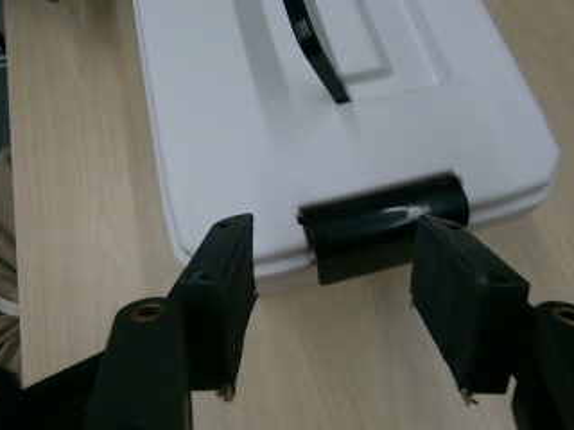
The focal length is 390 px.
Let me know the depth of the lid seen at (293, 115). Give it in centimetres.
17.7 cm from the camera.
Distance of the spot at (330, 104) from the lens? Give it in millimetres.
179 mm, roughly.
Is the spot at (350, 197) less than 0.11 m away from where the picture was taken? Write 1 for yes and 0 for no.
0
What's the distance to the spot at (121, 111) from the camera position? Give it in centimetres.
I'd estimate 34.9 cm.
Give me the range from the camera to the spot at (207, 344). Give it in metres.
Around 0.075 m.
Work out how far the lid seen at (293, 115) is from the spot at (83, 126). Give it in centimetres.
Around 25.0 cm, point to point.
